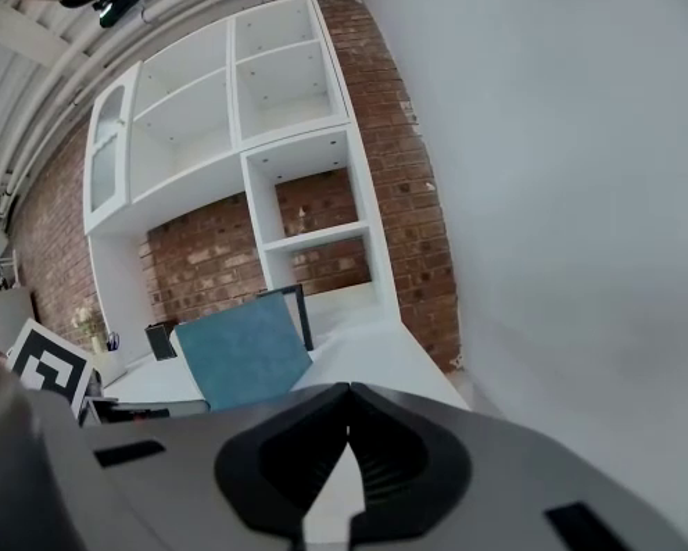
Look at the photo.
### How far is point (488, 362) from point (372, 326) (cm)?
~47.2 cm.

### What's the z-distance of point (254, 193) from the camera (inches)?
~19.0 in.

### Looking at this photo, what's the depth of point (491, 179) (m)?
~0.439 m.

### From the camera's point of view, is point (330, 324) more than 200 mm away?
Yes.

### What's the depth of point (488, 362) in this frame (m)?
~0.600 m.

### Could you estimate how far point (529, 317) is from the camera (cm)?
~40.0 cm.

